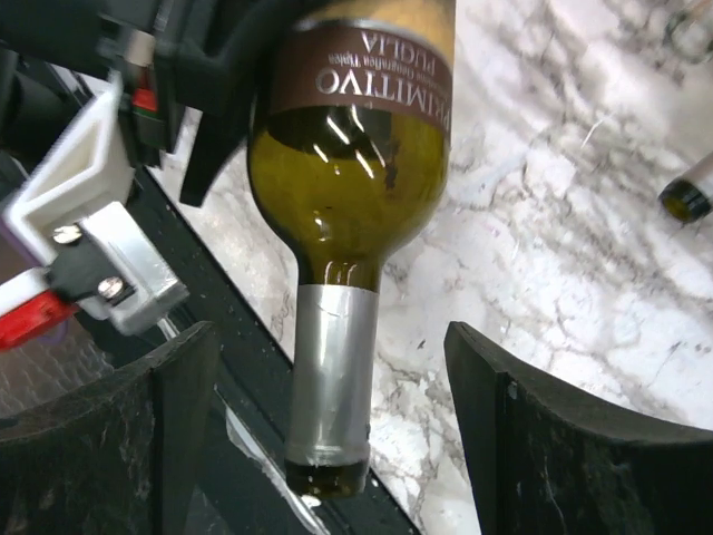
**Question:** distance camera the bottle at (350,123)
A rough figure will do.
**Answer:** Around 15 cm.

